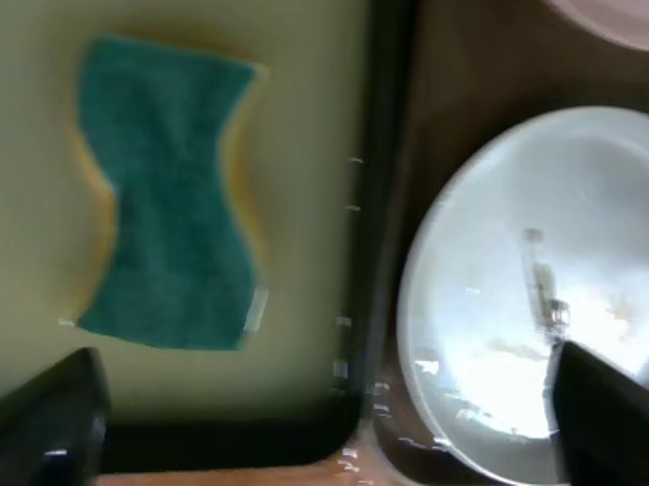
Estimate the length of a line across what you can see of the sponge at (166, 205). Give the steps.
Real span ≈ 12.4 cm
Endpoints: (162, 346), (172, 49)
Span in pixels = √((172 - 162)² + (346 - 49)²) = 297 px
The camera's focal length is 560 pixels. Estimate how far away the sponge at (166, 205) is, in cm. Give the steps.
Depth = focal length × real span / span in pixels = 560 × 12.4 / 297 = 23.4 cm
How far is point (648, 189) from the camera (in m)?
0.292
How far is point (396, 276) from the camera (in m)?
0.264
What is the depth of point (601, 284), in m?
0.290
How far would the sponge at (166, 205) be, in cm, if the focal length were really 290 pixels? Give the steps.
Depth = focal length × real span / span in pixels = 290 × 12.4 / 297 = 12.1 cm
